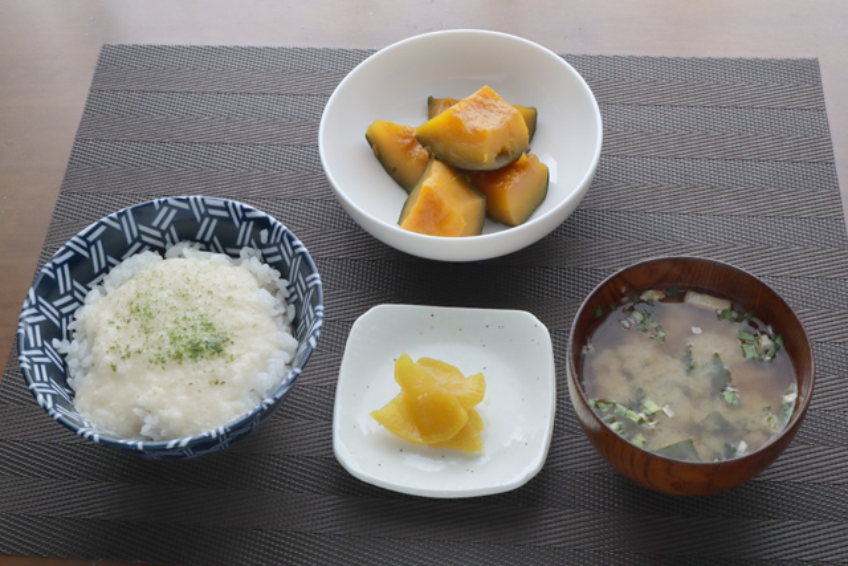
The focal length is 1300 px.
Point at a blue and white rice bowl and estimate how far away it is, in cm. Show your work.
Position in the image: (160, 236)
Edges: (20, 350), (309, 255)
Apparent size = √((309 - 20)² + (350 - 255)²) = 304 px
Physical size ≈ 14.9 cm
Depth = focal length × physical size / apparent size = 1300 × 14.9 / 304 = 63.7 cm
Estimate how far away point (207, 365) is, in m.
0.606
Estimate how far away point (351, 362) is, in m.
0.645
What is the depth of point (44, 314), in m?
0.618
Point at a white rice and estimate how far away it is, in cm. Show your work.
Position in the image: (178, 343)
Edges: (69, 383), (286, 304)
Apparent size = √((286 - 69)² + (383 - 304)²) = 231 px
Physical size ≈ 11.0 cm
Depth = focal length × physical size / apparent size = 1300 × 11.0 / 231 = 61.9 cm
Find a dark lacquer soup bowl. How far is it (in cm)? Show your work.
Position in the image: (721, 382)
Edges: (575, 324), (798, 424)
Apparent size = √((798 - 575)² + (424 - 324)²) = 244 px
Physical size ≈ 11.2 cm
Depth = focal length × physical size / apparent size = 1300 × 11.2 / 244 = 59.7 cm
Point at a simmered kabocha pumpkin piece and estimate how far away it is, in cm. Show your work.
Position in the image: (476, 133)
Edges: (416, 137), (526, 129)
Apparent size = √((526 - 416)² + (137 - 129)²) = 110 px
Physical size ≈ 5.7 cm
Depth = focal length × physical size / apparent size = 1300 × 5.7 / 110 = 67.4 cm
